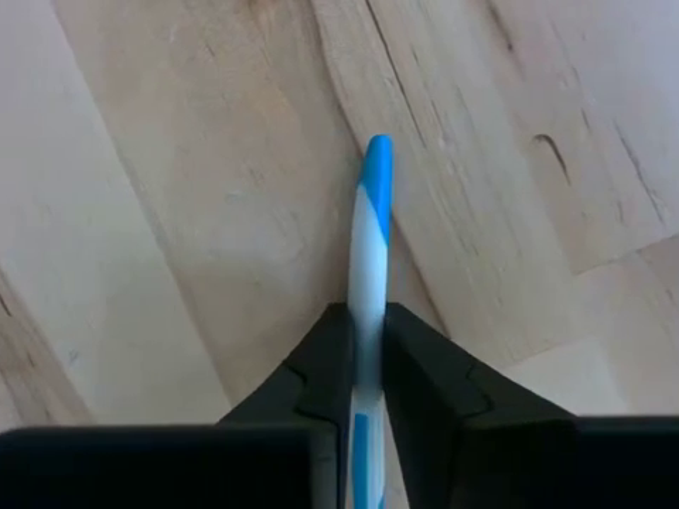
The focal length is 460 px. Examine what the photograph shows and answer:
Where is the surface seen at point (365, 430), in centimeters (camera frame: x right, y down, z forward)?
(0.5, 3.6, 9.4)

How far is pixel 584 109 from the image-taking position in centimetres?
8.9

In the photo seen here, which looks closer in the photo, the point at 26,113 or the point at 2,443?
the point at 2,443

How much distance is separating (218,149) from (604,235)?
0.08 metres

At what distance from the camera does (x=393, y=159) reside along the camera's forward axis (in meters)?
0.09

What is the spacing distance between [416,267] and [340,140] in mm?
30

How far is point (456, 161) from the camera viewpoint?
0.09 m

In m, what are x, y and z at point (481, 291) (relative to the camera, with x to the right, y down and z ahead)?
(0.029, 0.008, 0.095)

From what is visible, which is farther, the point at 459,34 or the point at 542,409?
the point at 459,34

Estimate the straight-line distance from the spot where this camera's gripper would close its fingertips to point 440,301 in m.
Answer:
0.02

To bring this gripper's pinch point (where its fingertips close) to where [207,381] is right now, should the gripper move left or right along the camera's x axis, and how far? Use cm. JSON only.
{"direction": "left", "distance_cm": 3.8}

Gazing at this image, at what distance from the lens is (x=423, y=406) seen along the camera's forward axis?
0.08 m

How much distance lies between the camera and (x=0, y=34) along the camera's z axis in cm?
9.7

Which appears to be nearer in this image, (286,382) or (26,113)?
(286,382)

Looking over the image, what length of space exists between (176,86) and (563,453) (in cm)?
9.3

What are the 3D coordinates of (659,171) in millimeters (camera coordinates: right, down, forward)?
(62, -16, 90)

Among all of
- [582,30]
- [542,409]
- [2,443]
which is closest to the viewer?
[2,443]

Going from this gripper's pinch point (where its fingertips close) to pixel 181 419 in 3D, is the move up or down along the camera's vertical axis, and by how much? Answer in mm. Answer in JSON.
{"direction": "down", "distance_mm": 20}

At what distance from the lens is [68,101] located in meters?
0.10

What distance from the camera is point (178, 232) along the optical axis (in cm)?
9.9

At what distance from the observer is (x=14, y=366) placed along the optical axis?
0.11 m

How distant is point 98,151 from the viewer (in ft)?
0.32

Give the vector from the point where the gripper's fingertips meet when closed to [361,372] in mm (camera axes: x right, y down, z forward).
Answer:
(-4, 6, -17)

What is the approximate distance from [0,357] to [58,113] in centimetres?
5.8

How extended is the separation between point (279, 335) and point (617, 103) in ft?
0.27

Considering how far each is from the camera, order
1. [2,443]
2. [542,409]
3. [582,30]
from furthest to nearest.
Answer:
[582,30]
[542,409]
[2,443]

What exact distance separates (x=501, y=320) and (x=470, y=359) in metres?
0.02
